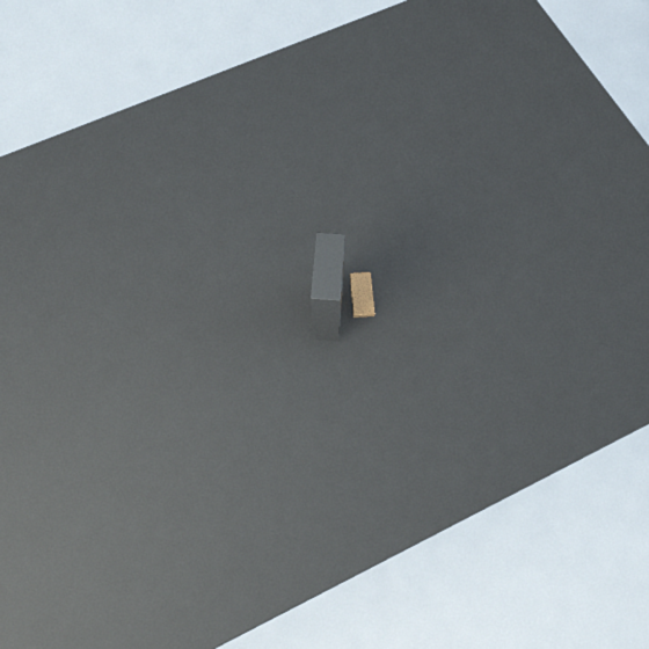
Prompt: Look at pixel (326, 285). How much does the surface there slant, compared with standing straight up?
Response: Around 90°.

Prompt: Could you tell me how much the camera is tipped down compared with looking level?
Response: Around 72°.

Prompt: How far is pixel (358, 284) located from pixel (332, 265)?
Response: Around 15 centimeters.

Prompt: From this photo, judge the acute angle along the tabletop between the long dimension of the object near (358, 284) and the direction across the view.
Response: Around 86°.

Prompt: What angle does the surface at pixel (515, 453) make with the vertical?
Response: Around 90°.

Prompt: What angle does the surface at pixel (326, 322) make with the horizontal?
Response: Around 90°.

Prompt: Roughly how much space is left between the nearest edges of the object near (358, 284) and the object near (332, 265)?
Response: Around 1 centimeter.

